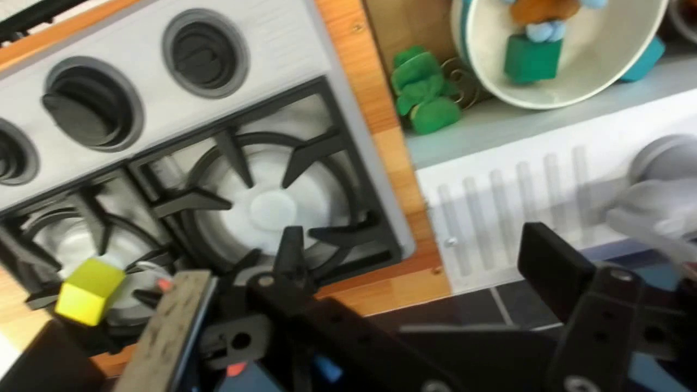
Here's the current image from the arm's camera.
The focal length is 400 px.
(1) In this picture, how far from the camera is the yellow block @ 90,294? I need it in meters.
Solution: 0.263 meters from the camera.
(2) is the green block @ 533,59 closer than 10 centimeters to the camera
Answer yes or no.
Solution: No
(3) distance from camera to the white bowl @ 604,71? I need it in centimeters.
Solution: About 28.5 centimeters from the camera.
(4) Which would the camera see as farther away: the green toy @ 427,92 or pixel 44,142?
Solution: The more distant is the green toy @ 427,92.
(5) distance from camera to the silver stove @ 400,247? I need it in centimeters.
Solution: I'd say 27.1 centimeters.
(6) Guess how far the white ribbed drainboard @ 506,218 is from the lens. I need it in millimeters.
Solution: I'd estimate 283 millimeters.
